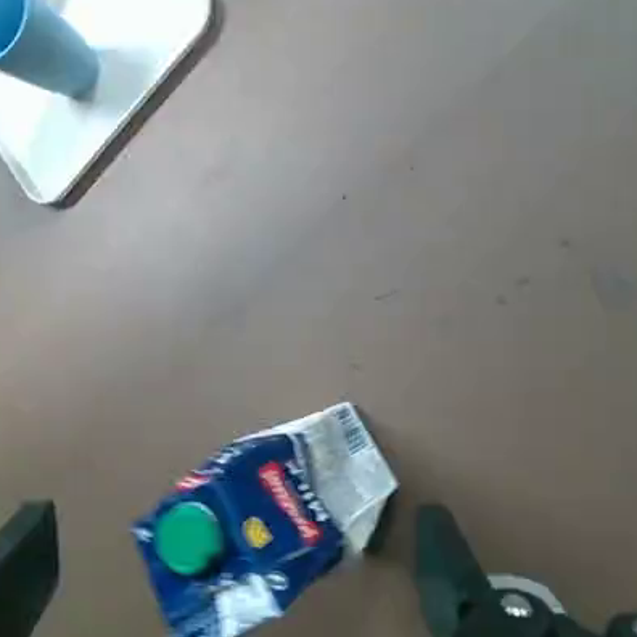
Could you estimate how far the carton at pixel (264, 523) is from the fingertips of the gripper (cm)? No need to be exact. 16
